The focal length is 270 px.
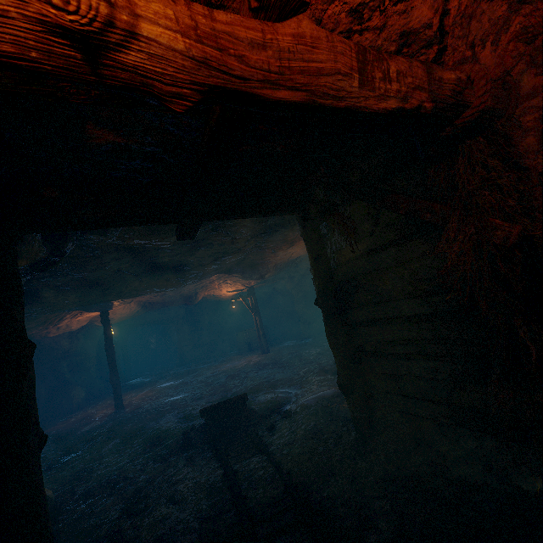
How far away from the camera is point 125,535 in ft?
12.5

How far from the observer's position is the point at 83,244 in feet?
19.7

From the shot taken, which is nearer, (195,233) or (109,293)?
(195,233)

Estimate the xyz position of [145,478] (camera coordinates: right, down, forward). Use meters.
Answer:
(-2.53, 4.17, 5.46)

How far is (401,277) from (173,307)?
2312 cm

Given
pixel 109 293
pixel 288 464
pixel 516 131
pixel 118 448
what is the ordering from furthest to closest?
pixel 109 293 > pixel 118 448 > pixel 288 464 > pixel 516 131

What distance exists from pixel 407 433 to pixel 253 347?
1857cm

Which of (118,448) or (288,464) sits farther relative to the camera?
(118,448)

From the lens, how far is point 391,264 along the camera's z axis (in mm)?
3658

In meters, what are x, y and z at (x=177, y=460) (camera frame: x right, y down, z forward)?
(-2.02, 4.07, 5.85)

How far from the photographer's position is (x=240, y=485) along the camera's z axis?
4371mm

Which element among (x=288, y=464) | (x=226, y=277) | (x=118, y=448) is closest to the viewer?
(x=288, y=464)

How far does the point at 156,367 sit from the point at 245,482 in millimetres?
27224

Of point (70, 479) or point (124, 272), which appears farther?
point (124, 272)

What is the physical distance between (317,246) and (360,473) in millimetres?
3494

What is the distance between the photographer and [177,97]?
1.19m

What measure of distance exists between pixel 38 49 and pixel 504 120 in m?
3.01

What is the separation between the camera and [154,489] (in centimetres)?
488

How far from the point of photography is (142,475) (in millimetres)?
5586

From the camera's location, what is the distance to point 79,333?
1769 centimetres

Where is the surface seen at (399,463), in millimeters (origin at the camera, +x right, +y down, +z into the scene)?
(1782, 2682, 3789)

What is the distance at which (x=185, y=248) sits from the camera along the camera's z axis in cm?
784

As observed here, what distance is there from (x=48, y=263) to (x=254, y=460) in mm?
5380
